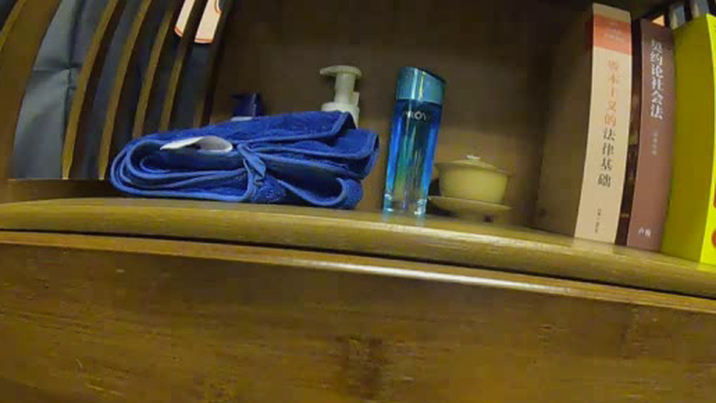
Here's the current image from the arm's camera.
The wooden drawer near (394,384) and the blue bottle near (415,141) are 40 cm apart.
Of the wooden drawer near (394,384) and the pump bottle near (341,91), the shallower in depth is the wooden drawer.
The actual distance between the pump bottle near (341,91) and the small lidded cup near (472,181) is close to 20 cm.
